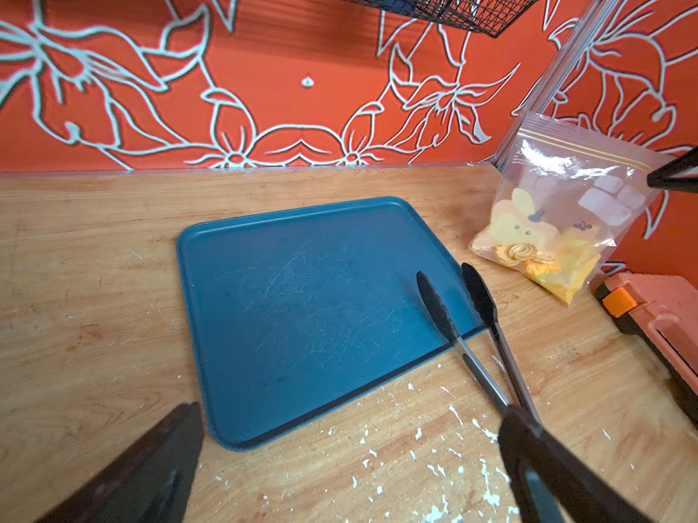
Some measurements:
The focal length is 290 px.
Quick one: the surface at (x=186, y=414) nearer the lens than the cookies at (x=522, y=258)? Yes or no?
Yes.
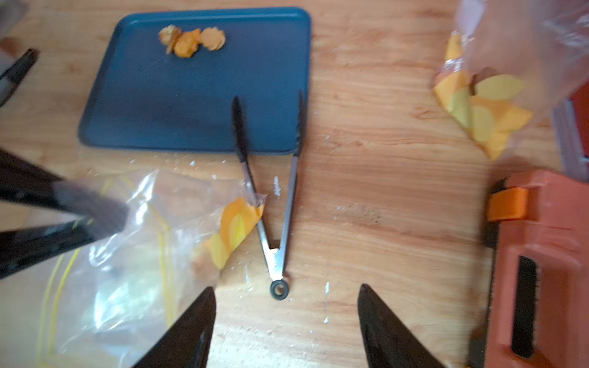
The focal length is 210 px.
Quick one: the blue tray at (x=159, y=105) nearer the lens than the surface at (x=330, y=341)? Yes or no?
No.
